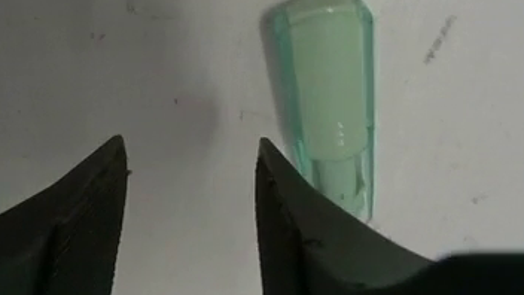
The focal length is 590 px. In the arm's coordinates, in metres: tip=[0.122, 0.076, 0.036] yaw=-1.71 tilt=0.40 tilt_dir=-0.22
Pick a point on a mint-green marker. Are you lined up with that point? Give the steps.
Mint-green marker: pixel (323, 33)
Where the gripper would land: (189, 92)
Error right in the picture ≈ 0.036 m
Error up in the picture ≈ 0.022 m
Picture right, in the arm's axes = (cos(yaw), sin(yaw)) = (cos(-1.71), sin(-1.71)) = (-0.139, -0.990)
Picture up, in the arm's axes = (-sin(yaw), cos(yaw)) = (0.990, -0.139)
Move = error right × picture right + error up × picture up = 0.036 × (-0.139, -0.990) + 0.022 × (0.990, -0.139) = (0.017, -0.039) m
Goal = tip + move = (0.122, 0.076) + (0.017, -0.039) = (0.139, 0.037) m
Length of the move = √(0.017² + (-0.039)²) = 0.043 m
Lined up (within 0.02 m)? 0.043 ≥ 0.02, so no
